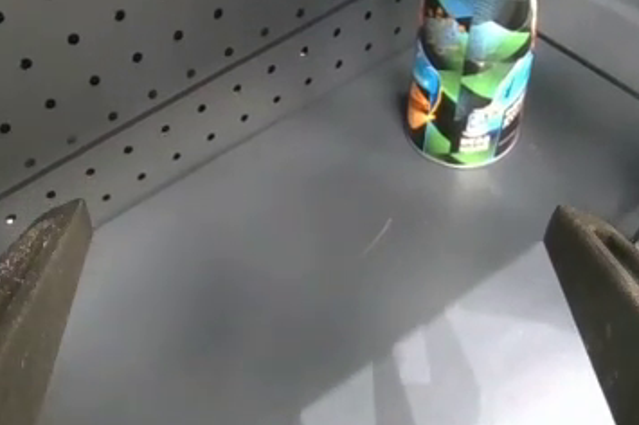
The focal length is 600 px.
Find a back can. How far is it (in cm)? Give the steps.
Position in the image: (470, 49)
Edge pixels: (418, 35), (534, 50)
Size in the image = √((534 − 418)² + (50 − 35)²) = 117 px
Real size ≈ 5.5 cm
Depth = focal length × real size ÷ size in the image = 600 × 5.5 ÷ 117 = 28.2 cm
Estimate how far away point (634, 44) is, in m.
0.395
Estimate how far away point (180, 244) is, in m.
0.343
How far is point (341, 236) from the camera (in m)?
0.333
